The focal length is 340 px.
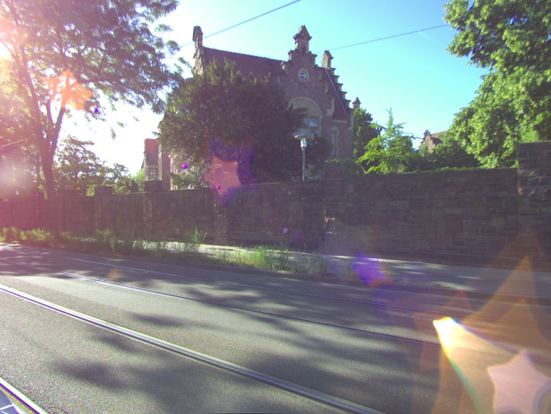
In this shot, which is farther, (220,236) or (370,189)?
(220,236)

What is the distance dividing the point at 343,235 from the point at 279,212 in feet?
8.08

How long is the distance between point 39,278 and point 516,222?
11193 mm

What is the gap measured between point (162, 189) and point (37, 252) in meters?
5.73

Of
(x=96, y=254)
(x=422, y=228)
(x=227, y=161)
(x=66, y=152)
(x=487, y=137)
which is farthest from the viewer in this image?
(x=66, y=152)

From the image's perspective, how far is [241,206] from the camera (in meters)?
12.8

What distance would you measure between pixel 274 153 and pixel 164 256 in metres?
9.68

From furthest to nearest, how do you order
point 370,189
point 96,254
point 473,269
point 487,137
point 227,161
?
point 227,161 > point 487,137 > point 96,254 > point 370,189 > point 473,269

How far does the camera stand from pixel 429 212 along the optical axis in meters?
9.21

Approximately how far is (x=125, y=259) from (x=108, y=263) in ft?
1.65

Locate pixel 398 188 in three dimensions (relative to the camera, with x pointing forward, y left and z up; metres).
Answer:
(9.62, -3.34, 0.49)

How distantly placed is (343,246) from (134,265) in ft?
20.4

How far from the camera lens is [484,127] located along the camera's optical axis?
15.1 meters

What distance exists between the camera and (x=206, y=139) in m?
20.5

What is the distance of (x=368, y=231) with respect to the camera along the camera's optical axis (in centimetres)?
1011

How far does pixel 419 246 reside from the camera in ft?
30.7

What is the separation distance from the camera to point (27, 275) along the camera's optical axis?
8091 mm

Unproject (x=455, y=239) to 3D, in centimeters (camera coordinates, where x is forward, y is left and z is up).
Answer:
(889, -444, -79)

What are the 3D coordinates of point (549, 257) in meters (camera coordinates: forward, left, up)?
(7.82, -5.85, -1.06)

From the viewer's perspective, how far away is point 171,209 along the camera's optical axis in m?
15.1

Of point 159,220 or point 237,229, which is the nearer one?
point 237,229

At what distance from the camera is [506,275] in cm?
750

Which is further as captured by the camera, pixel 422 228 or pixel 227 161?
pixel 227 161
